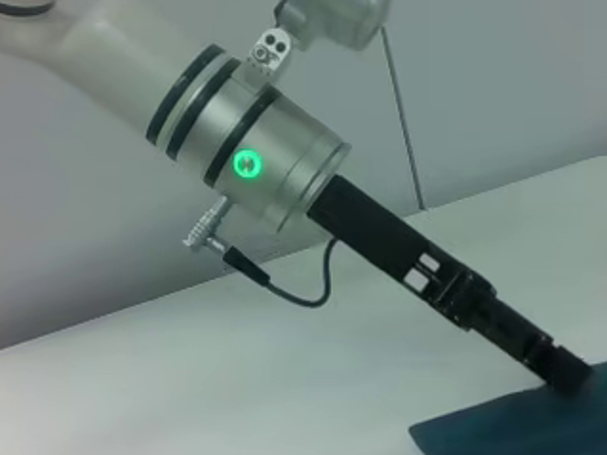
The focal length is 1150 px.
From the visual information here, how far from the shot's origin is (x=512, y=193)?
0.912m

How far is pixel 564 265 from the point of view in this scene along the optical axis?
75.2cm

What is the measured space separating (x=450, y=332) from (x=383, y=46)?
0.285 metres

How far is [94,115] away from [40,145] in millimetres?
45

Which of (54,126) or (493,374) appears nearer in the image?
(493,374)

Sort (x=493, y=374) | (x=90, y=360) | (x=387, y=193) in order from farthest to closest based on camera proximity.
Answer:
(x=387, y=193) > (x=90, y=360) > (x=493, y=374)

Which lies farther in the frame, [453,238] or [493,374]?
[453,238]

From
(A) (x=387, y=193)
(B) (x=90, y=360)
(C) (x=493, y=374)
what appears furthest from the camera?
(A) (x=387, y=193)

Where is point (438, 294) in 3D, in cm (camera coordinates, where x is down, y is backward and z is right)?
(3.3, -56.1, 6.6)

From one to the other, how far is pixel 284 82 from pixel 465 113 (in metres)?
0.152

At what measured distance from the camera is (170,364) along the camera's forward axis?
0.762m

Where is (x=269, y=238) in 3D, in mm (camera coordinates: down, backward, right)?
(9, -916, -27)

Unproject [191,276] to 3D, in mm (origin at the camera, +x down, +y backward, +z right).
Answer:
(39, -913, -88)

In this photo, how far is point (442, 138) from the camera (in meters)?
0.929

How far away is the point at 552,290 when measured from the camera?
71.8 centimetres

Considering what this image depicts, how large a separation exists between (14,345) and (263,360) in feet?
0.839

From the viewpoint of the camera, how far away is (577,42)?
3.061ft

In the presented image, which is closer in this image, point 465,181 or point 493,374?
point 493,374

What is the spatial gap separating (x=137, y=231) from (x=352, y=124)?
18.7 cm

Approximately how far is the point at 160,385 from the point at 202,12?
0.287 m

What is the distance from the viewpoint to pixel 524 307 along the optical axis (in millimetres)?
708

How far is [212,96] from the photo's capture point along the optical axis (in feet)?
1.775

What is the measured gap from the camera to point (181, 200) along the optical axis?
0.895 metres
